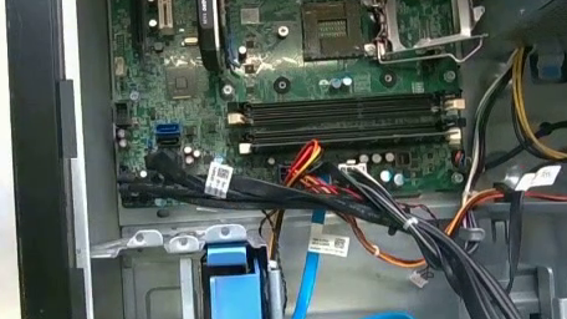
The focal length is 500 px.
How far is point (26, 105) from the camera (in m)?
0.19
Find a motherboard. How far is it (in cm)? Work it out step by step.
Location: (255, 44)
Endpoints: (112, 41), (433, 41)
Size in the image = 433 - 112 = 321 px
True size: about 22.2 cm
Distance = focal length * true size / size in the image = 500 * 22.2 / 321 = 34.6 cm
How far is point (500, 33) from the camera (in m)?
0.30
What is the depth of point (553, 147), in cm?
35.2
